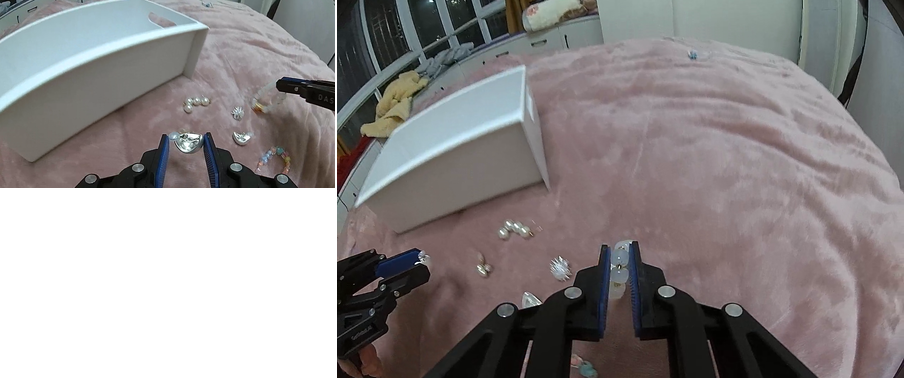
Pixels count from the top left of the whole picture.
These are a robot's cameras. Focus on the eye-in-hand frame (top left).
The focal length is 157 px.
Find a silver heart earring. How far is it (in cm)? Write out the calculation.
Pixel: (189, 144)
Edges: (185, 153), (186, 132)
Size in pixels = √((186 - 185)² + (153 - 132)²) = 21 px
True size ≈ 1.7 cm
Depth = focal length × true size / size in pixels = 157 × 1.7 / 21 = 12.7 cm
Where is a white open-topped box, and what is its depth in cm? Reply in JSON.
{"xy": [85, 66], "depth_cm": 10.7}
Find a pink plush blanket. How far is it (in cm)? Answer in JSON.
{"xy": [246, 56], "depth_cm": 34.0}
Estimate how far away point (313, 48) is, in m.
1.15
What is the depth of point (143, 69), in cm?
17.8
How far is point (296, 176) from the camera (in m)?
0.17
